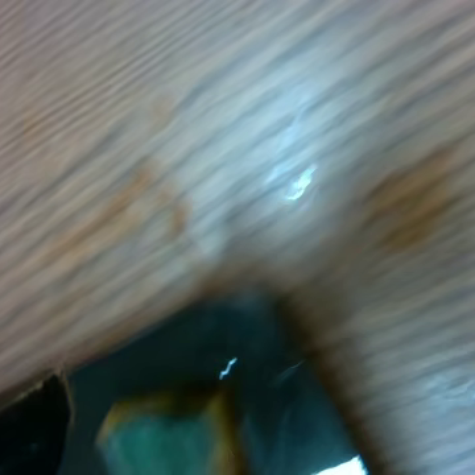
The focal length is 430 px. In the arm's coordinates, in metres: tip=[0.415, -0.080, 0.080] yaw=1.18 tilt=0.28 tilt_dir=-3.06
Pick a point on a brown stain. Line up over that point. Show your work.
Brown stain: pixel (407, 203)
Going straight down, the gripper lands at: (301, 283)
Error right in the picture ~ 0.041 m
Error up in the picture ~ 0.034 m
Picture right, in the arm's axes = (cos(yaw), sin(yaw)) = (cos(1.18), sin(1.18)) = (0.381, 0.925)
Picture up, in the arm's axes = (-sin(yaw), cos(yaw)) = (-0.925, 0.381)
Move = error right * picture right + error up * picture up = 0.041 * (0.381, 0.925) + 0.034 * (-0.925, 0.381) = (-0.016, 0.051) m
Goal = tip + move = (0.415, -0.080) + (-0.016, 0.051) = (0.399, -0.029) m
Length of the move = sqrt((-0.016)**2 + 0.051**2) = 0.053 m
Lined up before moving (within 0.02 m)? 0.053 >= 0.02, so no
